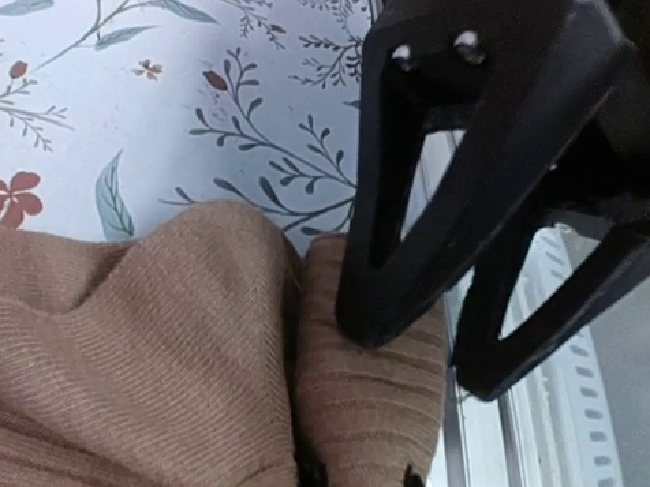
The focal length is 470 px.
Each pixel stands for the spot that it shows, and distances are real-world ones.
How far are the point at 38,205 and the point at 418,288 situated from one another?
92mm

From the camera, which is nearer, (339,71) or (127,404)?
(127,404)

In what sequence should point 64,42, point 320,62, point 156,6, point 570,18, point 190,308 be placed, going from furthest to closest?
point 320,62 > point 156,6 > point 64,42 > point 190,308 > point 570,18

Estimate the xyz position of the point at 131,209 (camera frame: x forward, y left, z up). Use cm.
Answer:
(11.6, 5.1, 0.9)

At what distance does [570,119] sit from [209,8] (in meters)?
0.165

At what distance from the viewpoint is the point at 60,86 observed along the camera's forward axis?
0.398 ft

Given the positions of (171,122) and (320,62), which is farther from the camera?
(320,62)

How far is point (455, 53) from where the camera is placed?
9.3 cm

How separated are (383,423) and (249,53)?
15.1cm

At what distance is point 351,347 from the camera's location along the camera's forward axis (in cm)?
9.8

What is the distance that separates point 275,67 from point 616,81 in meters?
0.143

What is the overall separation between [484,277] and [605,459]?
125mm

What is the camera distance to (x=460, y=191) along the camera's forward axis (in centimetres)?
8.0

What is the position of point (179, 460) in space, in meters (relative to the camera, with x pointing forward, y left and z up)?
(0.076, 0.027, -0.039)

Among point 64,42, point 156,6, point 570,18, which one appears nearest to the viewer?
point 570,18

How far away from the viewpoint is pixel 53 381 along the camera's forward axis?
6.6 cm

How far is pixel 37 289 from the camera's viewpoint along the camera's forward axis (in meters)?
0.086

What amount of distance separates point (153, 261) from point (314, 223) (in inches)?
2.68

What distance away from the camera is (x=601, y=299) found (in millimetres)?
98

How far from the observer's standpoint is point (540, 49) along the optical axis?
2.69 inches

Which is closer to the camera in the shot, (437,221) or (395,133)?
(437,221)

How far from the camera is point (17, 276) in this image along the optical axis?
0.277 feet

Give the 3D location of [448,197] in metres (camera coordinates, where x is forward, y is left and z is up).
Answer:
(0.082, -0.022, 0.009)
